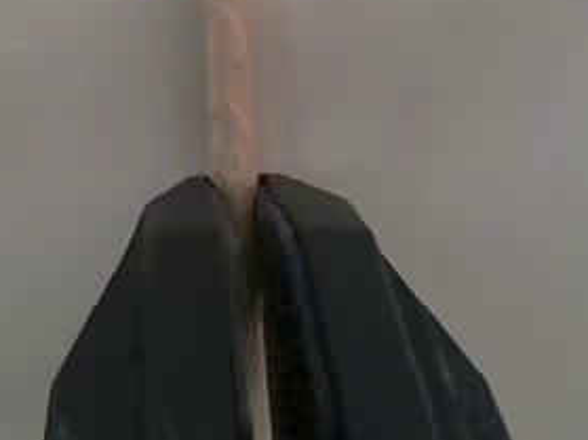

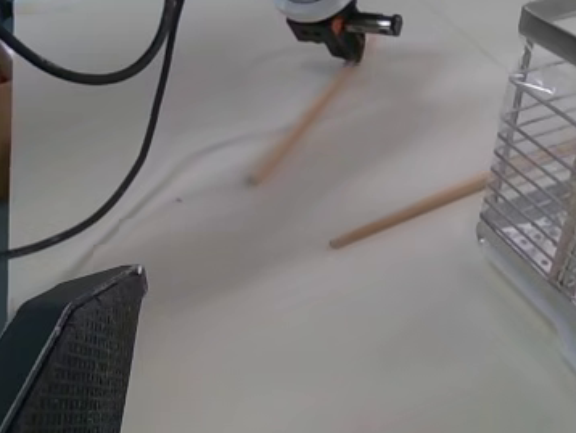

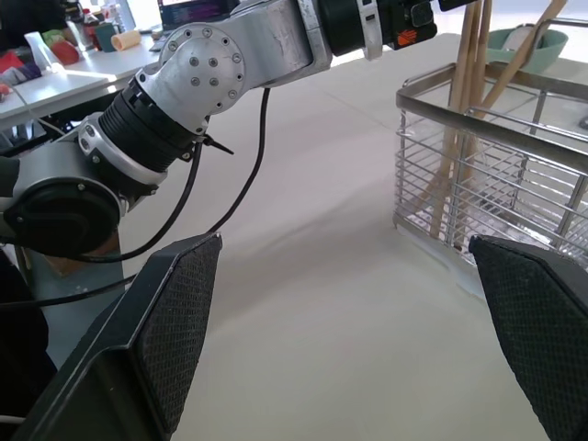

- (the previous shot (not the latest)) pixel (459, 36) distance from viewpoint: 56.3 centimeters
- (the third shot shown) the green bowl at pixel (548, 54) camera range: 55.1 centimeters
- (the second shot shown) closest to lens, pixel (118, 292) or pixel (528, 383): pixel (118, 292)
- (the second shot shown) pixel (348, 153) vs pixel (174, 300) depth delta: 9.7 centimeters
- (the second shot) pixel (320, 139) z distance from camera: 44.7 centimeters
